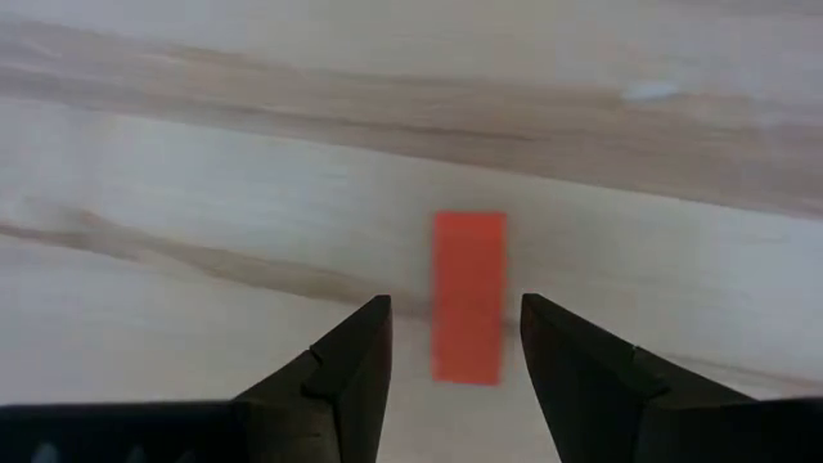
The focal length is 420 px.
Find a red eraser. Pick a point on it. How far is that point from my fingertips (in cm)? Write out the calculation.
Where the fingertips would meet: at (453, 308), depth ≈ 11.0 cm
Red eraser: at (470, 296), depth ≈ 12.7 cm
Forward = object depth - fingertip depth = 12.7 - 11.0 = 1.7 cm
Right of the fingertips ≈ 0.7 cm
Down from the fingertips ≈ -0.1 cm
Distance = √(forward² + right² + down²) = √(1.7² + 0.7² + (-0.1)²) = 1.8 cm
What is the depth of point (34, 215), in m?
0.155
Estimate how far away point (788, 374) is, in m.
0.113
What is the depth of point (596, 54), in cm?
11.0
